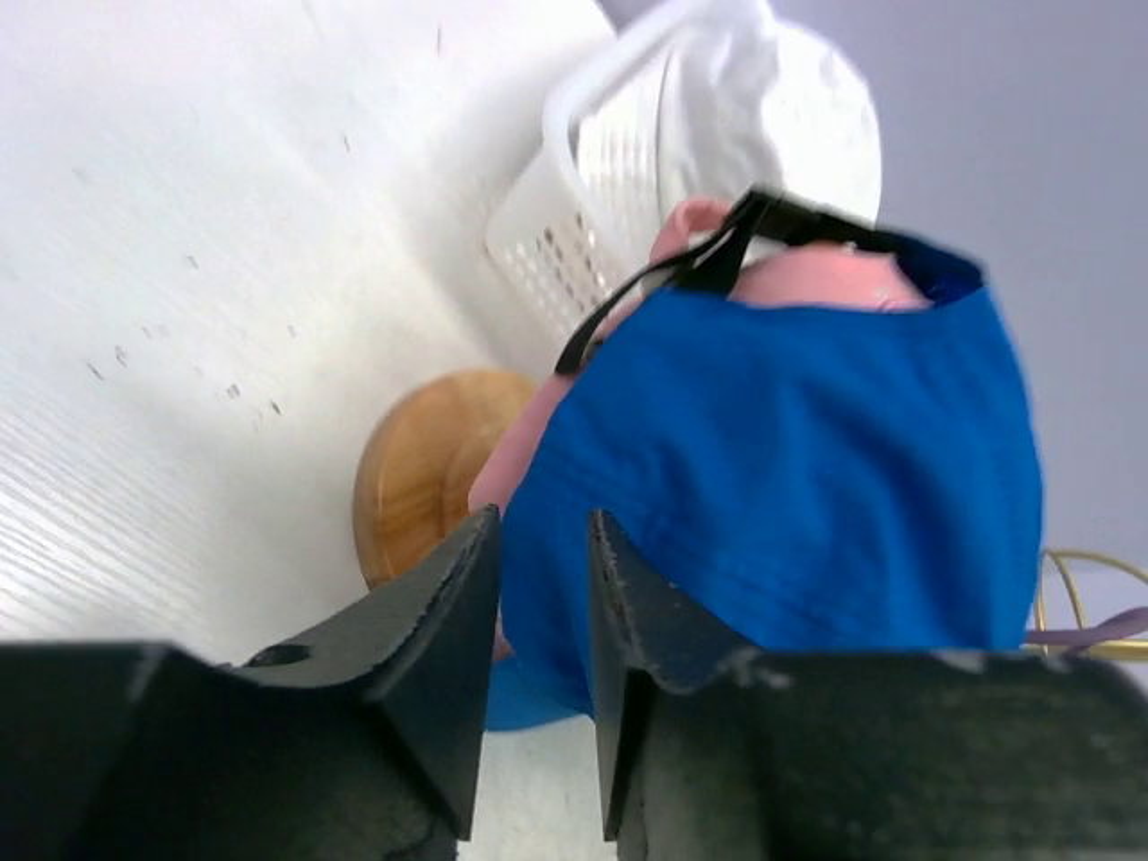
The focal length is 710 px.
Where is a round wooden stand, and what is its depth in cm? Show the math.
Pixel: (417, 470)
Edge pixels: (364, 578), (476, 367)
Size in the image = √((476 - 364)² + (578 - 367)²) = 239 px
Real size ≈ 11.3 cm
Depth = focal length × real size / size in the image = 710 × 11.3 / 239 = 33.6 cm
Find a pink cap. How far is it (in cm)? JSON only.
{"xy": [817, 275], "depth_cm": 19.9}
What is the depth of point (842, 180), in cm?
43.7
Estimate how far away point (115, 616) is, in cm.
24.3
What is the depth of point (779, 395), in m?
0.179
